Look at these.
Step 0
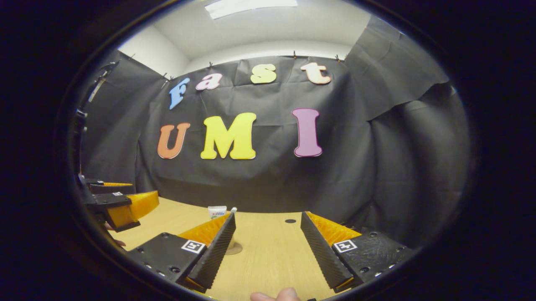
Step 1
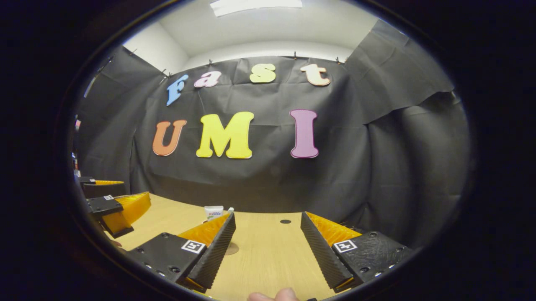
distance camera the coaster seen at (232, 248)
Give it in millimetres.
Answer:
317
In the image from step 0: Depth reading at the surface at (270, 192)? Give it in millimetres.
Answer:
721
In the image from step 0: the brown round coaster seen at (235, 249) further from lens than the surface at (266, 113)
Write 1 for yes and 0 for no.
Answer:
0
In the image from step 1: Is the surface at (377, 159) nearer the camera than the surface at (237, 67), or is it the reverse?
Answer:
surface at (377, 159)
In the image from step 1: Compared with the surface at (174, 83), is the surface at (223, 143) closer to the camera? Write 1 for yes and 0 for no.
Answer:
1
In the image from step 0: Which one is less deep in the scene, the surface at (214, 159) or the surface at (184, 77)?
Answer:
surface at (214, 159)
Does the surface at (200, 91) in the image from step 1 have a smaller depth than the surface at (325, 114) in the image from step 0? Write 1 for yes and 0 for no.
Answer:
0
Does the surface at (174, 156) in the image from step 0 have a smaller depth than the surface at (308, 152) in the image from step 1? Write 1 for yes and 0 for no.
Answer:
0
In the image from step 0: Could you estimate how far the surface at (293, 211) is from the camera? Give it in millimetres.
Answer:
702
